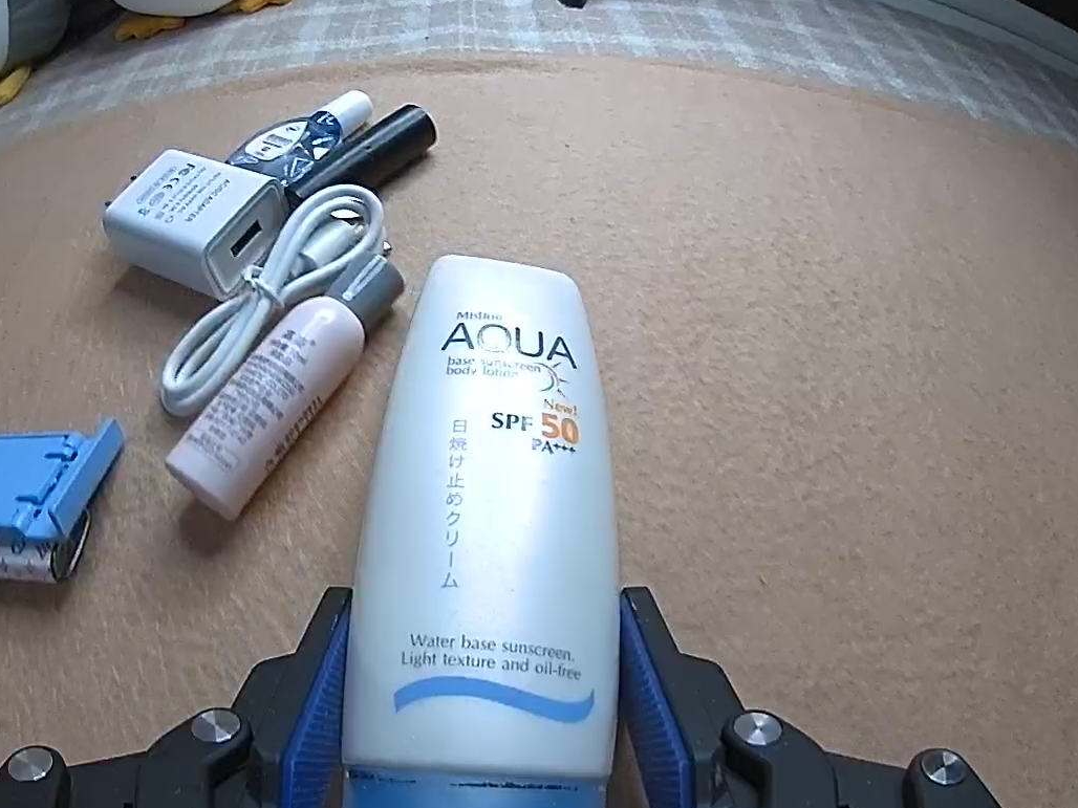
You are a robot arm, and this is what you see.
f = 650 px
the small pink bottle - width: 0.8 inches
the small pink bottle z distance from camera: 5.2 inches
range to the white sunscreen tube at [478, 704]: 3.5 inches
